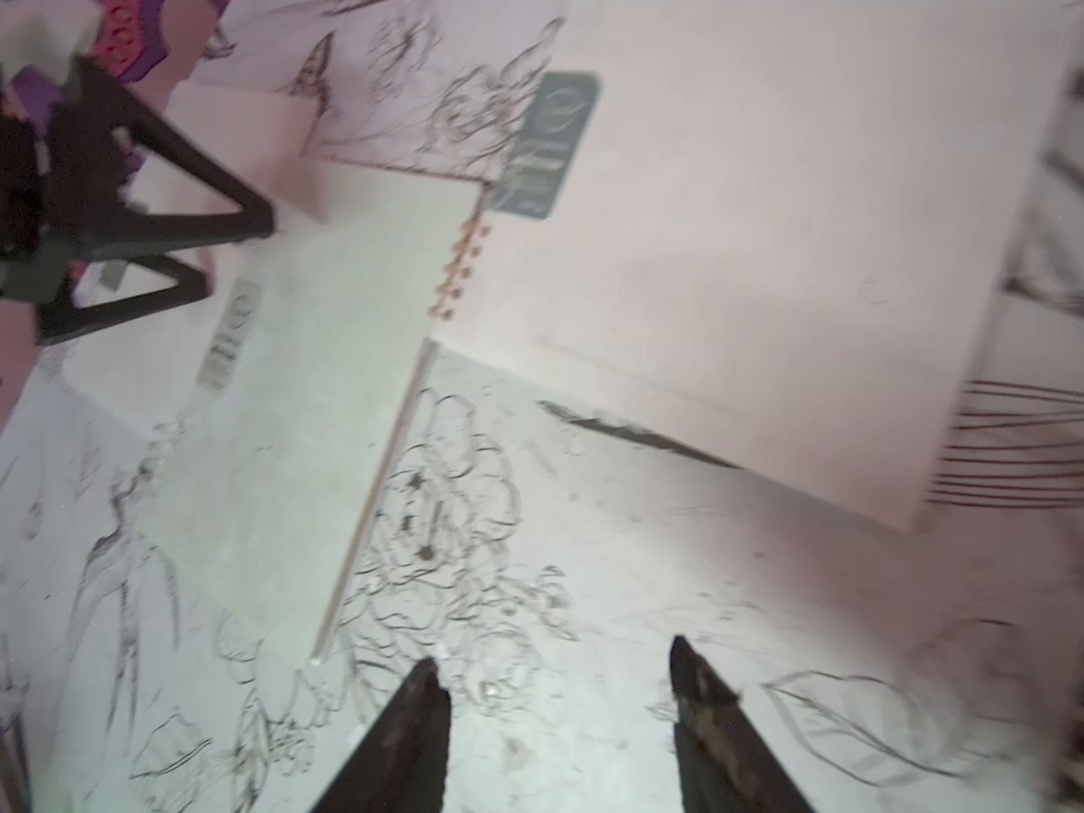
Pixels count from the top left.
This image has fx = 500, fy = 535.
Operator: To grab the leaf at (253, 731), should the gripper move toward the right or left side of the image?
Robot: left
Operator: If a tool must reach the grey label at (547, 141) from the side facing the leaf at (253, 731), is that left or right, from the camera's view?
Robot: left
Operator: Suppose you tipped the photo onto its side so its top edge faced right. Which of the grey label at (547, 141) or the leaf at (253, 731) would sit nearer the right edge?
Robot: the grey label
